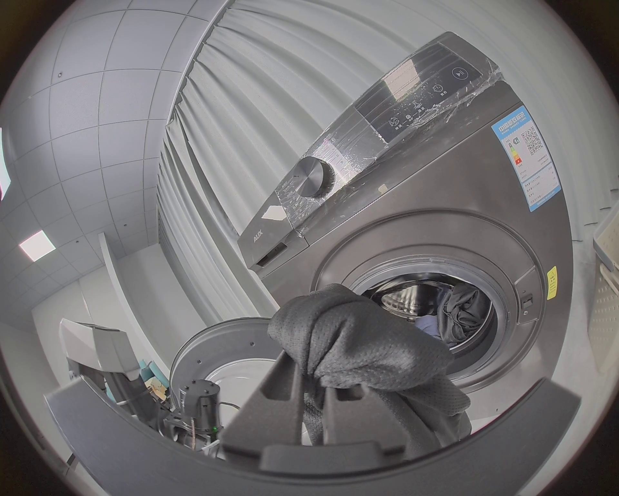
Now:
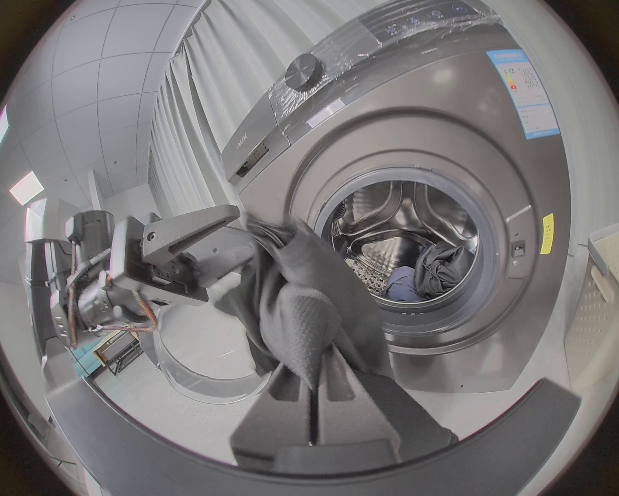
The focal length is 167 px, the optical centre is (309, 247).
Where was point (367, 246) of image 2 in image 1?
[386, 296]
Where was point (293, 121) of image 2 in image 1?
[308, 224]
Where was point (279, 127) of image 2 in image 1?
[295, 229]
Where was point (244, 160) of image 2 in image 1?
[264, 254]
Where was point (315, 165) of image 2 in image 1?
[335, 261]
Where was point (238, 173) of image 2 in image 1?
[259, 263]
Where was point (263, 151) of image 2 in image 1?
[282, 247]
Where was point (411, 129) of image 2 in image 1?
[422, 227]
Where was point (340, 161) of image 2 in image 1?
[359, 258]
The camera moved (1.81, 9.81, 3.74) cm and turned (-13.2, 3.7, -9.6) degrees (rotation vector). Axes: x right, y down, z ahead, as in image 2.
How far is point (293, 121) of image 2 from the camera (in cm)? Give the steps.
In image 1: (308, 224)
Lens distortion: too large to triangulate
Depth by eye ≈ 22.7 cm
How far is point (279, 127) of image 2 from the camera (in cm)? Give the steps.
In image 1: (295, 229)
Lens distortion: too large to triangulate
Depth by eye ≈ 24.0 cm
